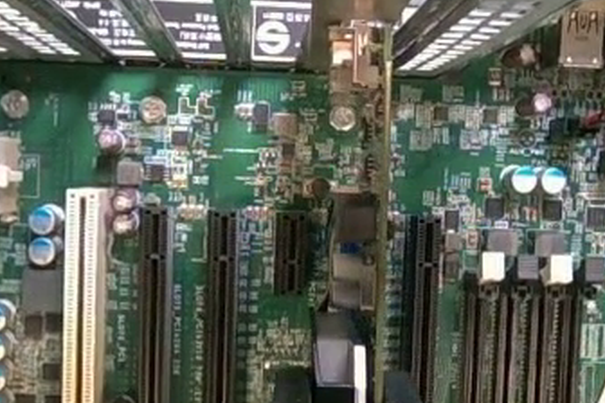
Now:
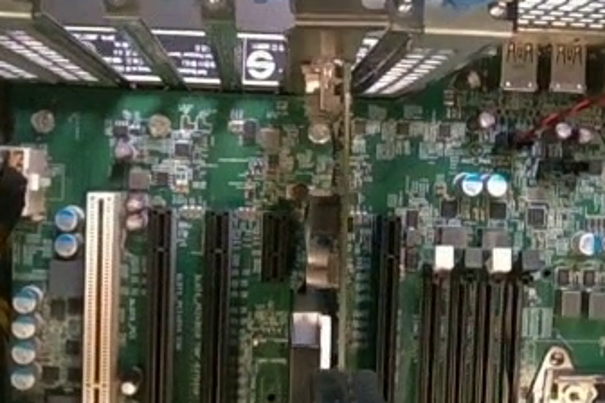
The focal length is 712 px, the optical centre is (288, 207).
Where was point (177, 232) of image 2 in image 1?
[174, 236]
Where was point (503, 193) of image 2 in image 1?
[559, 189]
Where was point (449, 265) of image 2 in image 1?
[498, 275]
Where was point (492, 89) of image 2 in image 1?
[547, 66]
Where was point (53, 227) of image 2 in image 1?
[26, 230]
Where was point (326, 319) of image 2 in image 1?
[361, 349]
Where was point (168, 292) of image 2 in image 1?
[163, 306]
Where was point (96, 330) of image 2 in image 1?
[77, 352]
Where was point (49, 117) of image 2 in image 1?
[22, 100]
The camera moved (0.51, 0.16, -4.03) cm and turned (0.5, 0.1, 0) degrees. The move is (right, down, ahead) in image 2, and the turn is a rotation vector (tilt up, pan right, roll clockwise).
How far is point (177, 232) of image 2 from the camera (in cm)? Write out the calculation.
Match in image 1: (174, 236)
Lens distortion: small
With the camera's turn undone = (174, 236) rotated by (-0.5, -0.1, 0) degrees = (173, 242)
Disparity in y = 242 - 232 = 10 px
Pixels from centre = 242 - 207 = 35 px
Depth = (focal length * move down - pixels from centre * move ahead) / disparity = (712 * 0.16 - 35 * (-4.03)) / 10 = (113.92 - (-141.05)) / 10 = 254.97 / 10 = 25.5 cm
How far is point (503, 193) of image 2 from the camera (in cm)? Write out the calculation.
Match in image 1: (559, 189)
Lens distortion: small
With the camera's turn undone = (559, 189) rotated by (-0.5, -0.1, 0) degrees = (558, 195)
Disparity in x = 558 - 503 = 55 px
Pixels from centre = 558 - 288 = 270 px
Depth = (focal length * move right - pixels from centre * move ahead) / disparity = (712 * 0.51 - 270 * (-4.03)) / 55 = (363.12 - (-1088.1)) / 55 = 1451.22 / 55 = 26.4 cm
